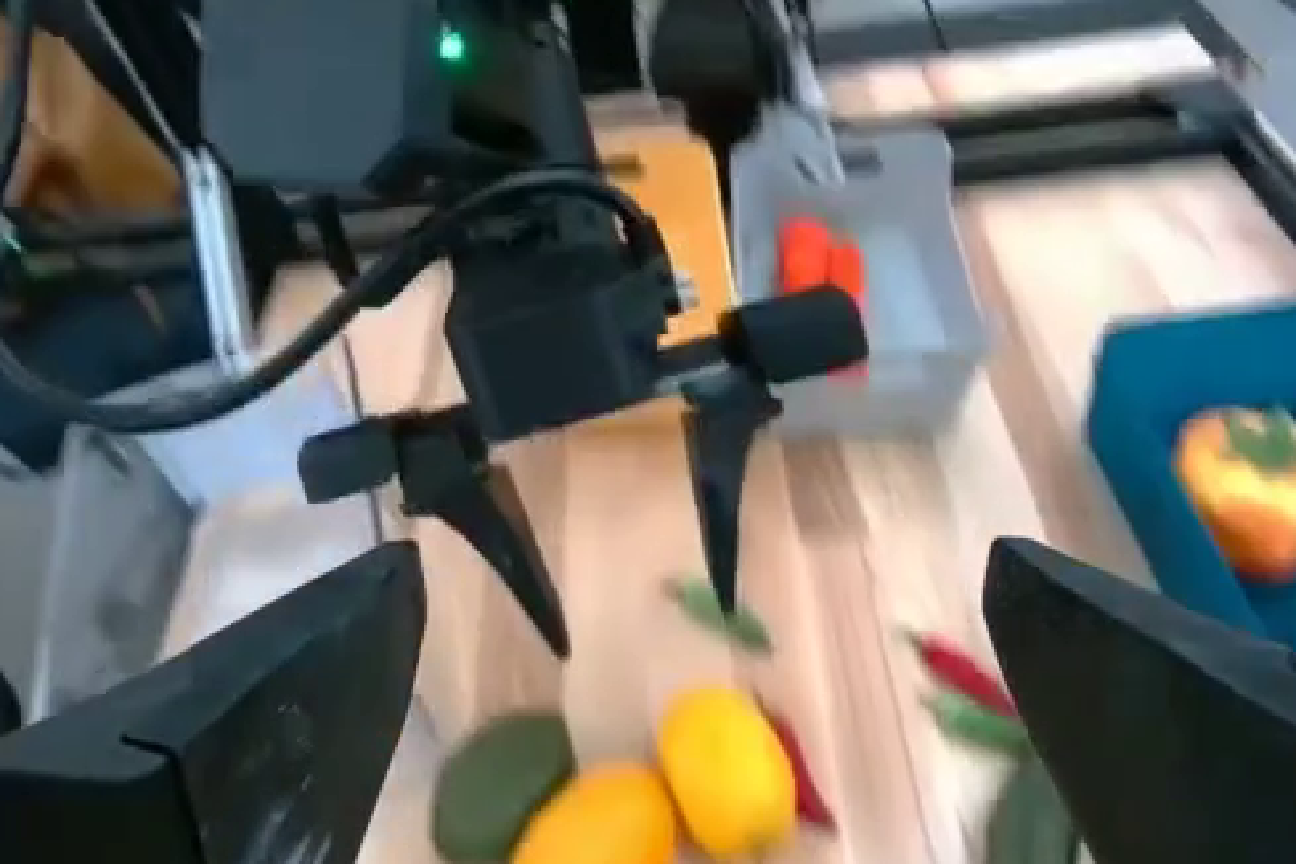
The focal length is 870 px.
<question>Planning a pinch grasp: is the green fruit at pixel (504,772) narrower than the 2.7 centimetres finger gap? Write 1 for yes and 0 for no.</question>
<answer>0</answer>
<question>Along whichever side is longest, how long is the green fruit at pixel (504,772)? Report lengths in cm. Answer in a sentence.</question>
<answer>The longest visible dimension of the green fruit at pixel (504,772) is 7.3 centimetres.</answer>
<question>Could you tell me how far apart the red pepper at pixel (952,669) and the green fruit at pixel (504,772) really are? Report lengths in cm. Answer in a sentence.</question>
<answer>The direct distance between the red pepper at pixel (952,669) and the green fruit at pixel (504,772) works out to 21.7 centimetres.</answer>
